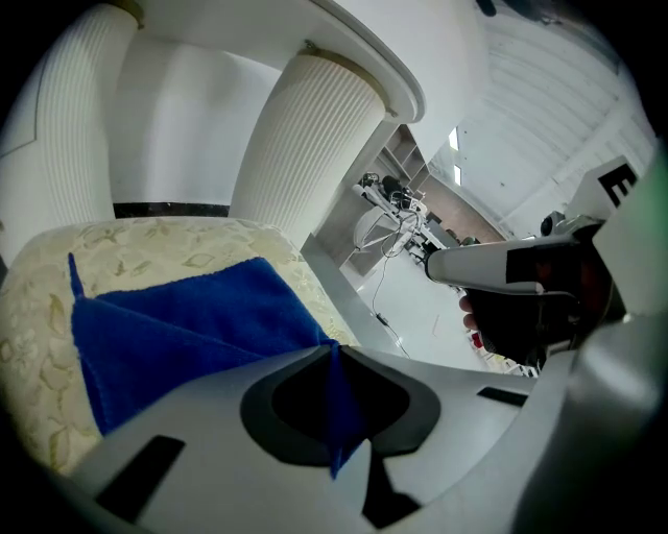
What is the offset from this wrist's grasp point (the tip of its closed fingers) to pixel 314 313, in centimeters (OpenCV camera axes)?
(-2.4, -1.3, 3.0)

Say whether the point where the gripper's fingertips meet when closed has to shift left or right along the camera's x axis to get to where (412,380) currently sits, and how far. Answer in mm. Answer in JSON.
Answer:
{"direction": "right", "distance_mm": 28}

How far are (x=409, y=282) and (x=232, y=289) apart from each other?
2676mm

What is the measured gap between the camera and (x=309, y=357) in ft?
0.288

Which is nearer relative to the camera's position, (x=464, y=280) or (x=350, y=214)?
(x=464, y=280)

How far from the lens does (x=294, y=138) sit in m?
0.266

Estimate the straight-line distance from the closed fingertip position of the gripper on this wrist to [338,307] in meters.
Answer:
0.676

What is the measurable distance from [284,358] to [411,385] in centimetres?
7.1

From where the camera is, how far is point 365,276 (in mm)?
1672

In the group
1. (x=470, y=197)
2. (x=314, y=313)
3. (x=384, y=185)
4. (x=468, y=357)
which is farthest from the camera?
(x=470, y=197)

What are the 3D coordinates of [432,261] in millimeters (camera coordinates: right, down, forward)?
(78, -6, 111)

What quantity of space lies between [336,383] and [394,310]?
172.6 cm

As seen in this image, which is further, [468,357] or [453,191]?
[453,191]

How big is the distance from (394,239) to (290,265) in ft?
4.449

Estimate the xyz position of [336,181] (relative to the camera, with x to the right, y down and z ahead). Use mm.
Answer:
(11, -237, 395)

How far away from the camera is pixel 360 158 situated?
2.924 feet

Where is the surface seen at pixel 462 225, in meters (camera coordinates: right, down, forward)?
(4.288, -1.429, 4.235)

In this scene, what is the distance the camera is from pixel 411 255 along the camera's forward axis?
368.1cm

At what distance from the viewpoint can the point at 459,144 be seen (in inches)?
93.04

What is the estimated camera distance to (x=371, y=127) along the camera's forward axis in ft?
0.977

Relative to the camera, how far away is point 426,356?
1406 millimetres

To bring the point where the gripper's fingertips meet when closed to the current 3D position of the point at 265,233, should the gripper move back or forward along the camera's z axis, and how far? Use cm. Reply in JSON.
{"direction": "forward", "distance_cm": 6.4}

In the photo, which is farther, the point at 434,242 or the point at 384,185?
the point at 434,242

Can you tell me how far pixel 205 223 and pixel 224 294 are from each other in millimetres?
84

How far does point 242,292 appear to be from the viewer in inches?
4.58

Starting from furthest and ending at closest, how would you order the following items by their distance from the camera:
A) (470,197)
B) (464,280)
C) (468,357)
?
1. (470,197)
2. (468,357)
3. (464,280)

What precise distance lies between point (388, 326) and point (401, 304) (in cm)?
55.2
